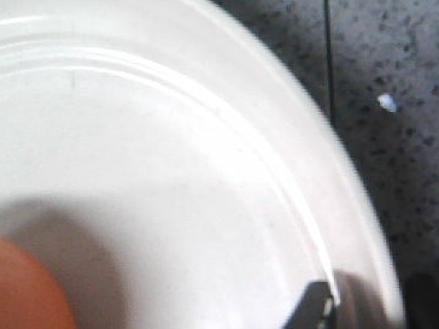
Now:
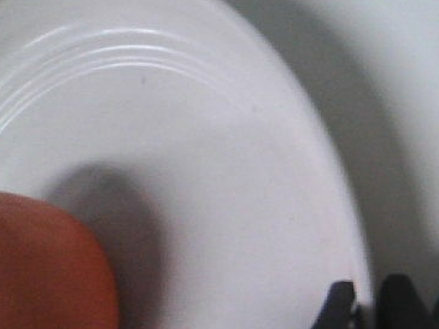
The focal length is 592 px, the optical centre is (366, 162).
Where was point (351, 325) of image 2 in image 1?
on the gripper
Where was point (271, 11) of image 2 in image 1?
out of view
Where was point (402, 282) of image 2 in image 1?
on the gripper
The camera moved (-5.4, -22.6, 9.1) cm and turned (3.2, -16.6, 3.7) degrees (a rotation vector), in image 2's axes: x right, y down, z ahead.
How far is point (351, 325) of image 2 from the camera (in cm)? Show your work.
Same point in image 1: it moves with the camera, so can't triangulate
Depth ~ 9.4 cm
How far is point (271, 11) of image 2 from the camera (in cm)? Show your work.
Same point in image 1: out of view, so can't triangulate
Depth ~ 16.8 cm
